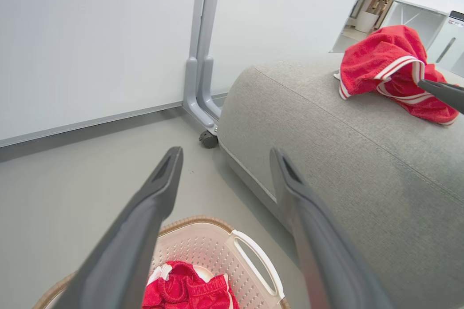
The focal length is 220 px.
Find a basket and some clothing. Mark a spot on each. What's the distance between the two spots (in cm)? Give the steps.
Basket: pixel (199, 240), depth ≈ 38.5 cm
Clothing: pixel (384, 67), depth ≈ 31.6 cm
Offset in the image plane ≈ 40.2 cm
Depth offset = 38.5 - 31.6 = 6.9 cm
Straight-line distance = sqrt(offset in the image plane^2 + depth offset^2) = sqrt(40.2^2 + 6.9^2) = 40.8 cm
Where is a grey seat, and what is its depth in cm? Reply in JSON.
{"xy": [402, 172], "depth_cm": 29.6}
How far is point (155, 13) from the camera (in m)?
0.552
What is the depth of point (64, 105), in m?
0.540
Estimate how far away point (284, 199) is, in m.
0.087
